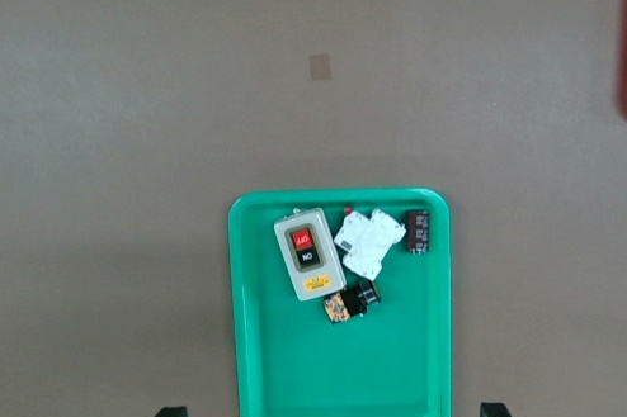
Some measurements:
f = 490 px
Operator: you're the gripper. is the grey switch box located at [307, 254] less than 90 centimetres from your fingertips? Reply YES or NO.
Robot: YES.
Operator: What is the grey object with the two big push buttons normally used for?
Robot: It is normally used to switch electrical equipment on and off.
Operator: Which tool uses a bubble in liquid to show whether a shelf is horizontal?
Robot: A spirit level
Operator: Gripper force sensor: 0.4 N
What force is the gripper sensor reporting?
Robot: 0.4 N
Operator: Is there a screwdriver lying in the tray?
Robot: No, there isn't.
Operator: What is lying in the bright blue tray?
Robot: The tray is actually green, and it holds several electrical parts.
